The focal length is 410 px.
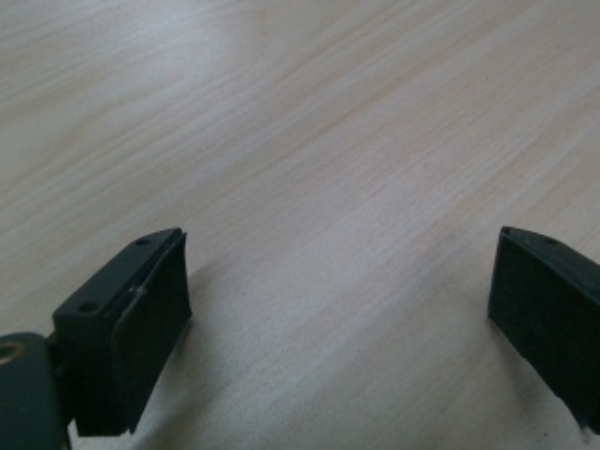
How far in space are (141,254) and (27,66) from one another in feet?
0.375

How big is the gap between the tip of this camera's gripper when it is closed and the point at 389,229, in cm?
1.9

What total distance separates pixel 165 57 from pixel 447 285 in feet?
0.414

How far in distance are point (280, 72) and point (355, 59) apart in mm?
29

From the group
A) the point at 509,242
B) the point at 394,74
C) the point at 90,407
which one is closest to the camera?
the point at 90,407

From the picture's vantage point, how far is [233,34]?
15.7 cm

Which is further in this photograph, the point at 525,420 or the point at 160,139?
the point at 160,139

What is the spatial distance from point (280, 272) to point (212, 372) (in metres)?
0.031

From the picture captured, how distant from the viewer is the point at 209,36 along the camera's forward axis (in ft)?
0.511

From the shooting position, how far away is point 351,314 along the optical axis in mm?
109

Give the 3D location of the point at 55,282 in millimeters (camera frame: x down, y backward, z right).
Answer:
(16, -111, -67)

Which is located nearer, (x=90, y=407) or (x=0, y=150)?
(x=90, y=407)

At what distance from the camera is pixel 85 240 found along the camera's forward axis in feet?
0.384

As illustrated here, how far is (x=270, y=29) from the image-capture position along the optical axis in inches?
6.23

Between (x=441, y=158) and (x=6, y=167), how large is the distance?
5.46 inches

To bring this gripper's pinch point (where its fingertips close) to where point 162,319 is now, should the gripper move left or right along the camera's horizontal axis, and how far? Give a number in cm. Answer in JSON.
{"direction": "left", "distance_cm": 3.7}

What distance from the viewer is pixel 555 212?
12.3 cm

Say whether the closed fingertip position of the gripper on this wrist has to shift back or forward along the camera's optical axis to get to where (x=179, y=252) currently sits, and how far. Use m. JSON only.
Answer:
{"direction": "back", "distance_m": 0.025}

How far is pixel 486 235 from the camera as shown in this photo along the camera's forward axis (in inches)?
4.73

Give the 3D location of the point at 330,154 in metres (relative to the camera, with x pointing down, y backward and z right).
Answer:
(-0.023, -0.132, 0.010)

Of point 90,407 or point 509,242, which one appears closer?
point 90,407

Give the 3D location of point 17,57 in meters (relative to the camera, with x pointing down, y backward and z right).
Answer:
(-0.062, -0.149, -0.104)

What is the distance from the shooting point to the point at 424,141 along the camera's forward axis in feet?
0.444

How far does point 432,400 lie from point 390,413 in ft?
0.036

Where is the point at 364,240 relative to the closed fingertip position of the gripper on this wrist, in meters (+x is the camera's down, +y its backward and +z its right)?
(-0.003, -0.005, 0.009)

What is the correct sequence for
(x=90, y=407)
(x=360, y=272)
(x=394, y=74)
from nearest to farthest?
(x=90, y=407), (x=360, y=272), (x=394, y=74)

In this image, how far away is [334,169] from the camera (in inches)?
5.11
